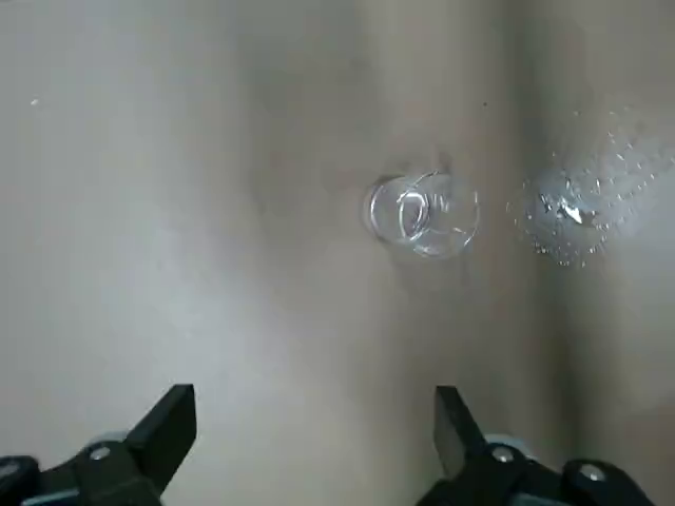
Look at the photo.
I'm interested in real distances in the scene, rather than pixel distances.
How much is the distance from the spot at pixel x=454, y=371 to the spot at pixel x=207, y=441?
0.360 m

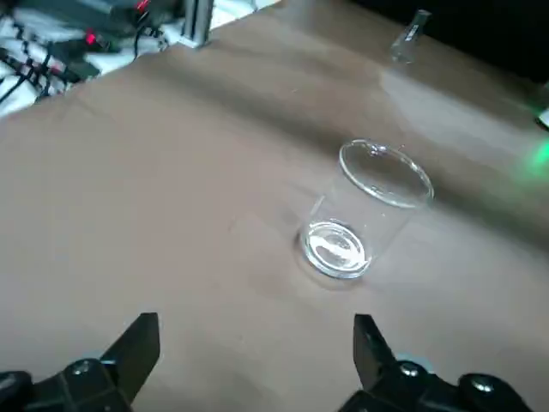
How much is the distance from the spot at pixel x=148, y=233 to the spot at pixel x=230, y=191?
0.113 m

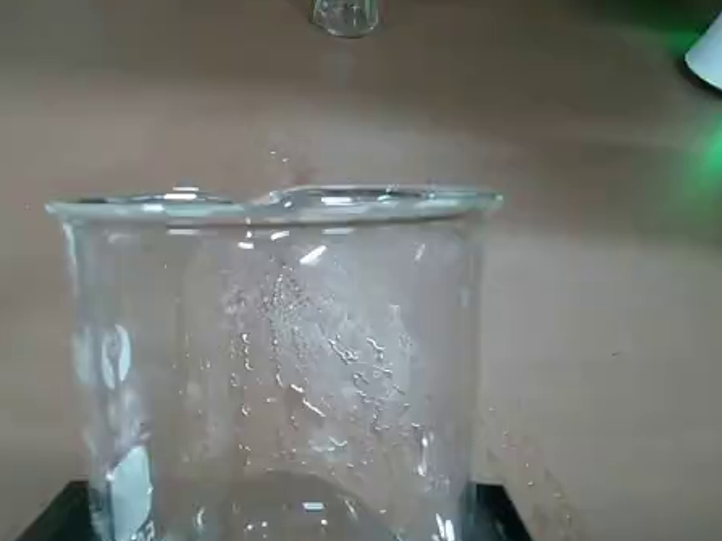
How much is the distance from the spot at pixel x=367, y=139 to the spot at pixel x=193, y=10?
0.330 m

